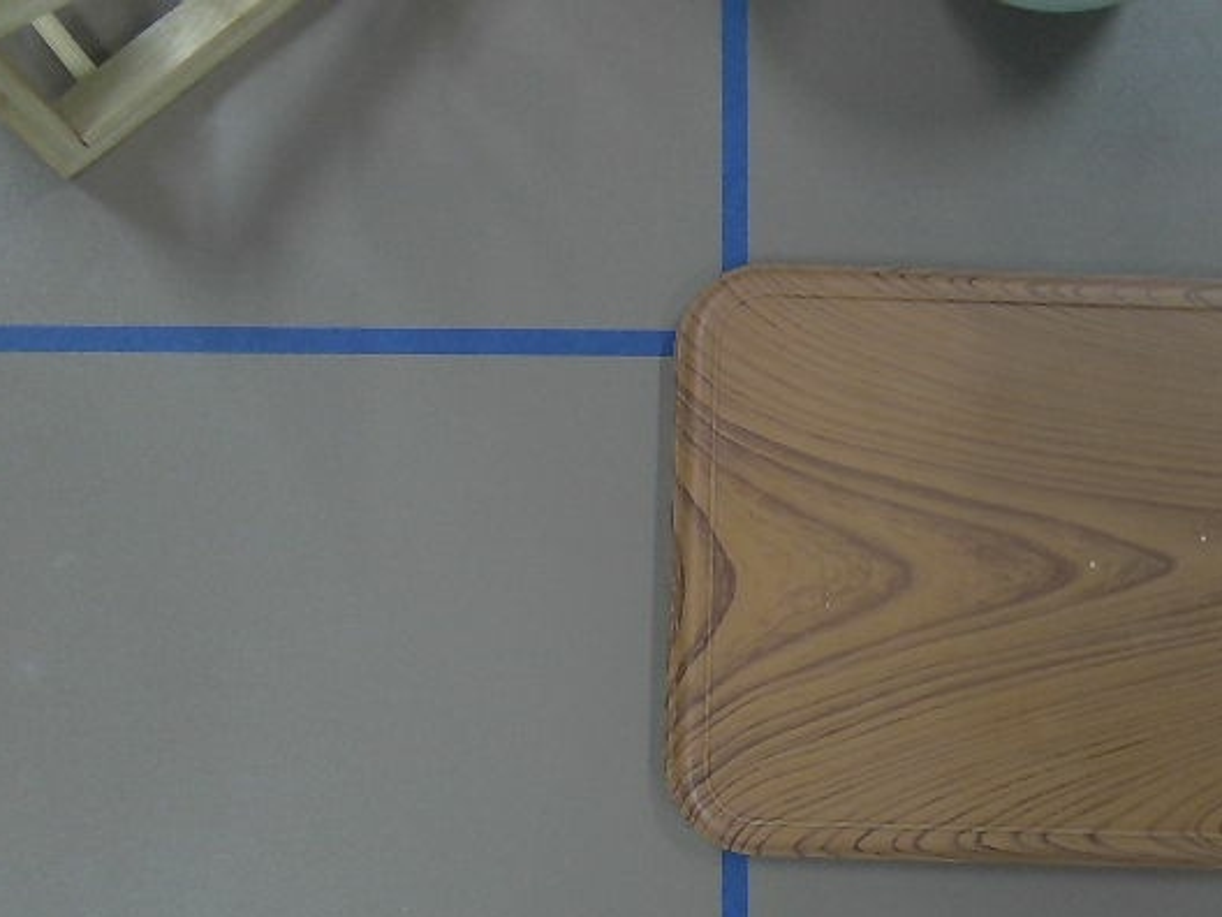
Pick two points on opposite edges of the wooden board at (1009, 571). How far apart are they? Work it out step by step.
Actual span ≈ 21.3 cm
Edges: (1002, 861), (1018, 280)
Span in pixels = √((1018 - 1002)² + (861 - 280)²) = 581 px
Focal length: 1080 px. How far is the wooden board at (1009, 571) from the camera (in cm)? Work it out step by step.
Distance from the camera = focal length · actual span / span in pixels = 1080 · 21.3 / 581 = 39.6 cm
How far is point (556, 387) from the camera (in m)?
0.409
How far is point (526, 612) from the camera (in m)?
0.404
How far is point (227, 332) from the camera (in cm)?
41.1
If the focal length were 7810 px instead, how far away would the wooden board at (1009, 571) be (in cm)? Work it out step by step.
Distance from the camera = focal length · actual span / span in pixels = 7810 · 21.3 / 581 = 286.3 cm
